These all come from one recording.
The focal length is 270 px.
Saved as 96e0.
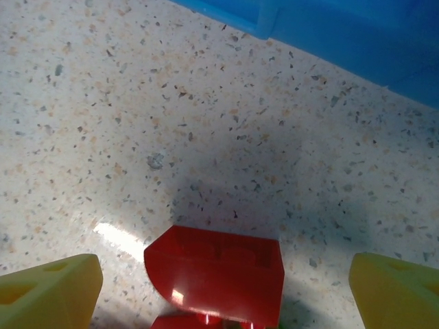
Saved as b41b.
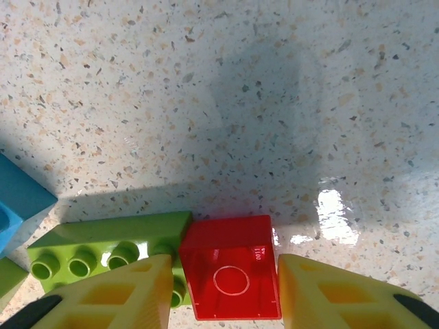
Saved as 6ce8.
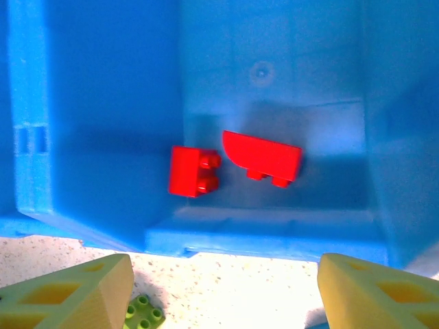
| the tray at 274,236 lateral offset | right 1.0 inches |
